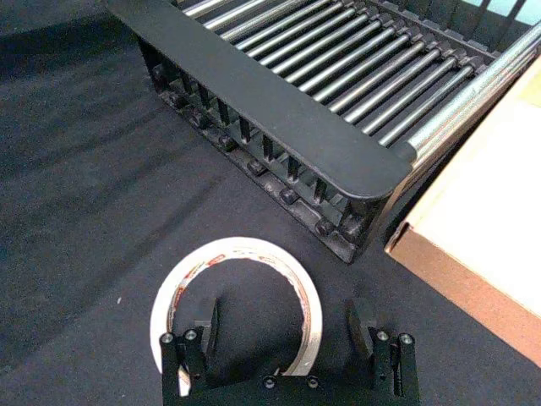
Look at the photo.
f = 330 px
viewer distance to the spot at pixel (320, 37) = 32cm.
the spot at pixel (145, 250) z-depth = 21cm.
the spot at pixel (120, 123) depth (from camera) = 28cm.
the spot at pixel (416, 248) camera range = 18cm.
the spot at pixel (255, 122) z-depth = 15cm.
the spot at pixel (237, 196) z-depth = 23cm.
camera depth of the spot at pixel (381, 186) = 13cm.
Distance (the spot at pixel (381, 186), the spot at pixel (416, 248)) = 7cm.
